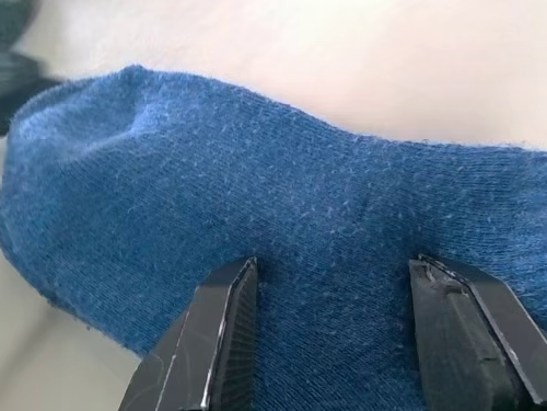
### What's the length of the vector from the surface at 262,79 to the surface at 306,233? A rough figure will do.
63mm.

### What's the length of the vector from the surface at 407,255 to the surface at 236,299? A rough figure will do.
41mm.

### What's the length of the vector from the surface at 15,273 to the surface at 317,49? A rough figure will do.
114mm.

